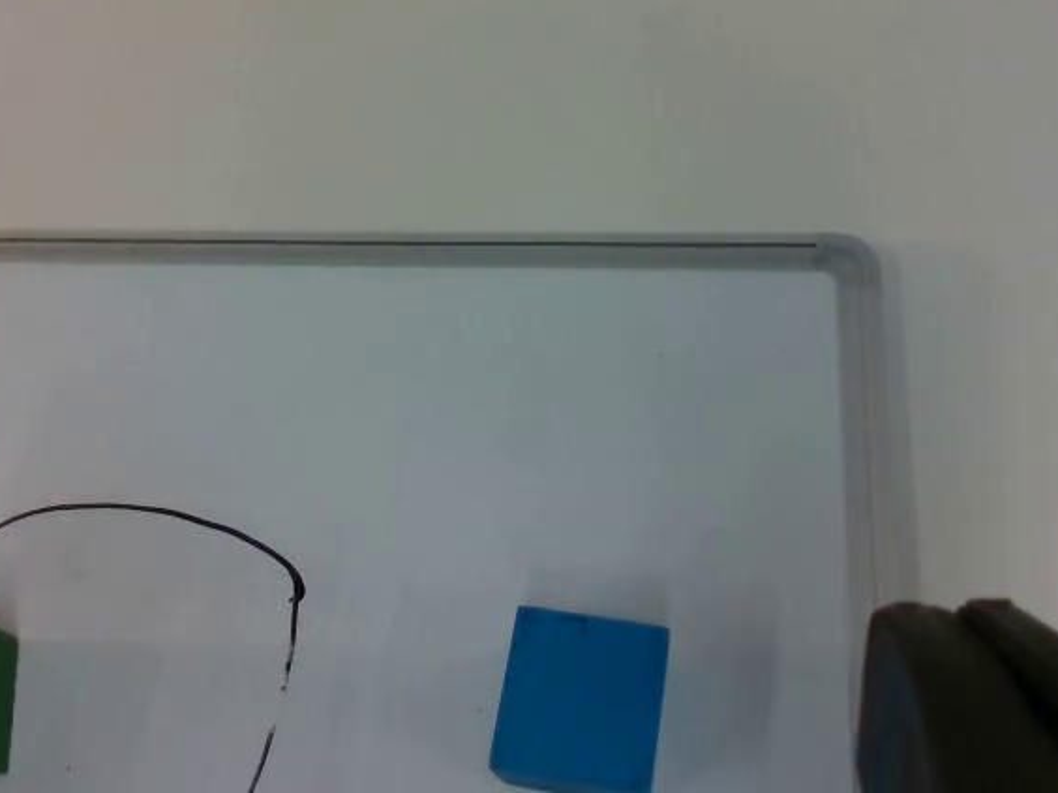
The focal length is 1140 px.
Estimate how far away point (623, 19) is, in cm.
54.7
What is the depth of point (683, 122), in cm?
51.4
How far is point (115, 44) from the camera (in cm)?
58.6
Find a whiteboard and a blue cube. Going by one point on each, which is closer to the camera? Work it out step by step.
Whiteboard: pixel (468, 441), depth ≈ 45.3 cm
Blue cube: pixel (584, 681), depth ≈ 35.3 cm
Depths: 35.3 < 45.3
Answer: blue cube
